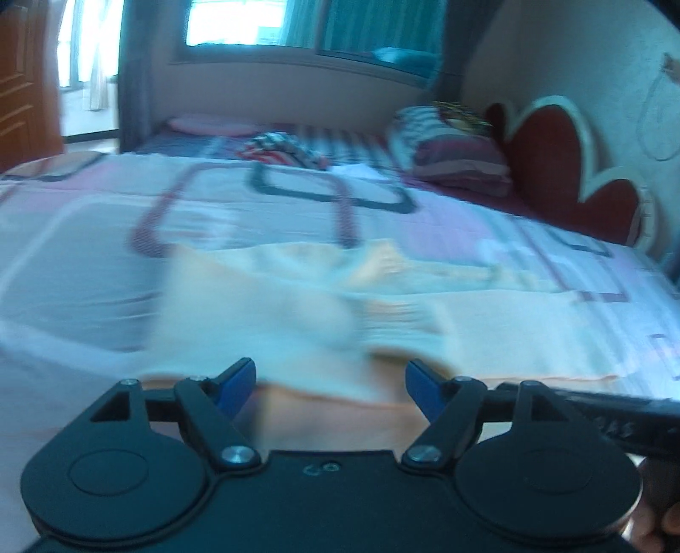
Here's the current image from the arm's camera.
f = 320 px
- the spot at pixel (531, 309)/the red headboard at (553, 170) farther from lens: red headboard at (553, 170)
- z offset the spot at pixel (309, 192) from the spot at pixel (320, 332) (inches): 7.4
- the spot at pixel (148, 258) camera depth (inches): 10.6
